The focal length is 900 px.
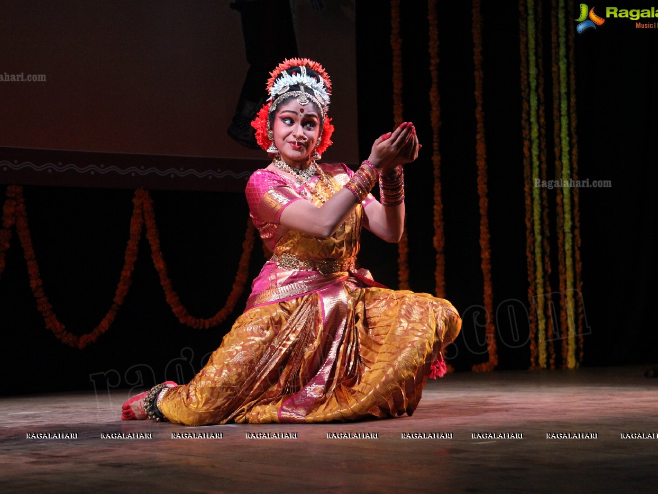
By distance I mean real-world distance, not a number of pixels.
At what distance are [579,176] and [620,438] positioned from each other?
162 inches

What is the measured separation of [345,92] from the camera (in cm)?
544

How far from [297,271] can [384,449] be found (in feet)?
3.61

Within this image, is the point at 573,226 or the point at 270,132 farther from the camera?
the point at 573,226

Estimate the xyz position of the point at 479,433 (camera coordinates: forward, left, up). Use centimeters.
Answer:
(259, -43, -54)

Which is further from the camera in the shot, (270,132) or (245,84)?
(245,84)

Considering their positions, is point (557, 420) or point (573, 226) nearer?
point (557, 420)

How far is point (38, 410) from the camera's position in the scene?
12.6 feet

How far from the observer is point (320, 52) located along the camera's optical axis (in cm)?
536

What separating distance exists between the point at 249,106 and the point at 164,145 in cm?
55

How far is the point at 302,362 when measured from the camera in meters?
3.17

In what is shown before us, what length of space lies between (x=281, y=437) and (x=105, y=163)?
2.63 metres

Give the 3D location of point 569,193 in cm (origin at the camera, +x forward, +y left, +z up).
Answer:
(626, -167, 37)

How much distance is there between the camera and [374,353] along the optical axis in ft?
10.4

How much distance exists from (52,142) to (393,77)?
2241 mm

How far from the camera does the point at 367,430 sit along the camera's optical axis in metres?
2.72

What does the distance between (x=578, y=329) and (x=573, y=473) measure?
4.51 metres

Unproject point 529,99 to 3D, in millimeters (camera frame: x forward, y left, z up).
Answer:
(6182, -1377, 1008)

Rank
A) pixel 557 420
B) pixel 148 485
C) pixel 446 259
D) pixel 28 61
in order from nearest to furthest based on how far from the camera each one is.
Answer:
pixel 148 485 < pixel 557 420 < pixel 28 61 < pixel 446 259

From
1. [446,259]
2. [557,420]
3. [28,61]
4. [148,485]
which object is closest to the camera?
[148,485]

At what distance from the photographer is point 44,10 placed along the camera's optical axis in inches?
185

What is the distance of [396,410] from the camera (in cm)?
304

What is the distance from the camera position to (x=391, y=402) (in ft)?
9.83
